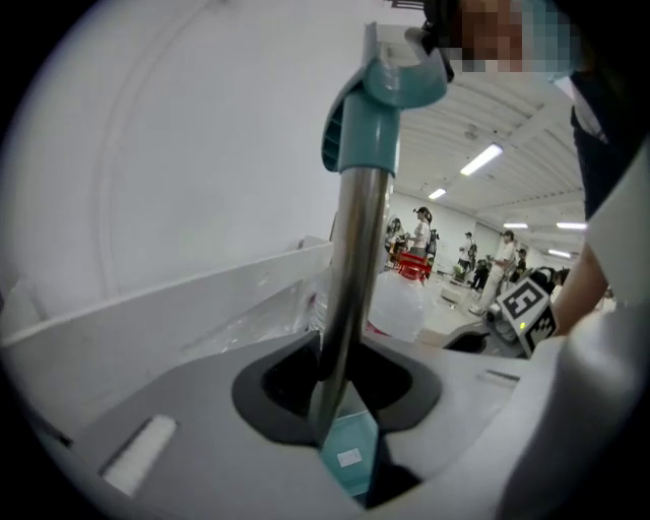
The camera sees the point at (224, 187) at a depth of 14.5 inches.
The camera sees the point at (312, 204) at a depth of 34.8 inches.
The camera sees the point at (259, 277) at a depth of 13.1 inches.
